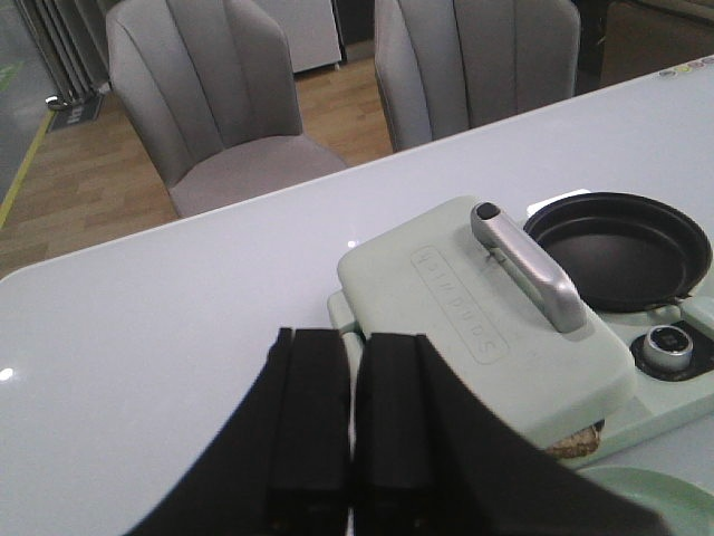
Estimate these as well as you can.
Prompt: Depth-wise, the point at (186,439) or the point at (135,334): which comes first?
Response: point at (186,439)

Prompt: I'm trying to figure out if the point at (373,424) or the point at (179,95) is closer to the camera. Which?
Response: point at (373,424)

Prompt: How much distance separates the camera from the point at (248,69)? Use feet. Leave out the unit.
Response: 5.2

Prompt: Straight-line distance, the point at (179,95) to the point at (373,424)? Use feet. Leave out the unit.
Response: 5.3

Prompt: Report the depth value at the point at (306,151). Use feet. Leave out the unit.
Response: 5.2

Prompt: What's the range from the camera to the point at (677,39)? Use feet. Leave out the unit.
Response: 5.0

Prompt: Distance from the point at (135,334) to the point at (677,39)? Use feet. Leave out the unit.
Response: 5.2

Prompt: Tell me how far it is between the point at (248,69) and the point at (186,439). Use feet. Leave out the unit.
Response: 4.2

